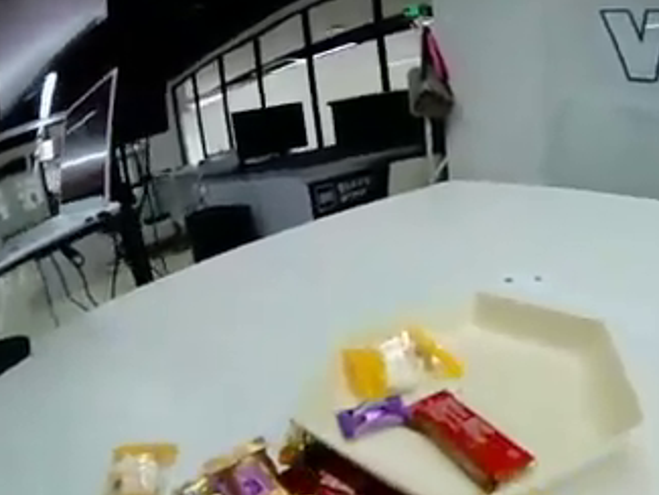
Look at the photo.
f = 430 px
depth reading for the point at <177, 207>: 183.5 inches
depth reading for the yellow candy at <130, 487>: 8.0 inches
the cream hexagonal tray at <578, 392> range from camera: 9.0 inches
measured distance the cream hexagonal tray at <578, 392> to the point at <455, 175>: 99.5 inches
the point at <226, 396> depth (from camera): 12.2 inches
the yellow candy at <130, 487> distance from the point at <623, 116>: 43.6 inches
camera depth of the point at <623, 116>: 31.7 inches
